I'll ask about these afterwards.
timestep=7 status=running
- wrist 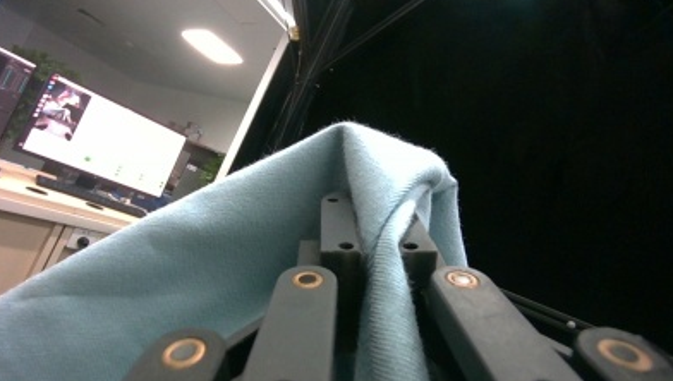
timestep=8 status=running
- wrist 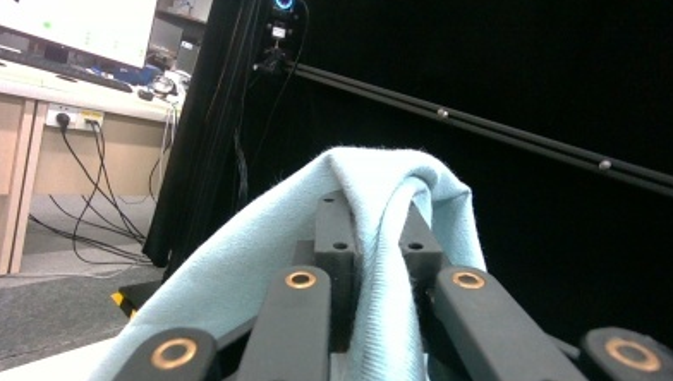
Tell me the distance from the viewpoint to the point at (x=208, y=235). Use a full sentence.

The z-distance from the camera to the point at (x=208, y=235) is 4.6 feet.

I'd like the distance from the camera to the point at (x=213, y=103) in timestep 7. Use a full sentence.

The distance between the lens and the point at (x=213, y=103) in timestep 7 is 16.8 feet.

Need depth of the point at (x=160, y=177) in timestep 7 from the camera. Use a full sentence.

Seen from the camera, the point at (x=160, y=177) in timestep 7 lies at a depth of 6.1 feet.

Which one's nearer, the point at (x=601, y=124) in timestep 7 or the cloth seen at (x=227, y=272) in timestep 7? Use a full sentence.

Between the point at (x=601, y=124) in timestep 7 and the cloth seen at (x=227, y=272) in timestep 7, the one more in the foreground is the cloth seen at (x=227, y=272) in timestep 7.

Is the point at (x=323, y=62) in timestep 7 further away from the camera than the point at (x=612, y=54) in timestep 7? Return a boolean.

true

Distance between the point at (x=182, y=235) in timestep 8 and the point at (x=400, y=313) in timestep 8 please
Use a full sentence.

Measured point to point, the point at (x=182, y=235) in timestep 8 and the point at (x=400, y=313) in timestep 8 are 4.7 feet apart.

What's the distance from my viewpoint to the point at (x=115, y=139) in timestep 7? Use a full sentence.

As far as I can tell, the point at (x=115, y=139) in timestep 7 is 5.6 feet from the camera.

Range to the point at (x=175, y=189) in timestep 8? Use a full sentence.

The distance between the lens and the point at (x=175, y=189) in timestep 8 is 4.4 feet.

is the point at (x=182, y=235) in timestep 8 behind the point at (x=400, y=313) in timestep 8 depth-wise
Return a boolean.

true

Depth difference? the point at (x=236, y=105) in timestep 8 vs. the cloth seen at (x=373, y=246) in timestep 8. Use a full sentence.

How much farther the point at (x=236, y=105) in timestep 8 is than the cloth seen at (x=373, y=246) in timestep 8 from the camera: 4.0 feet.

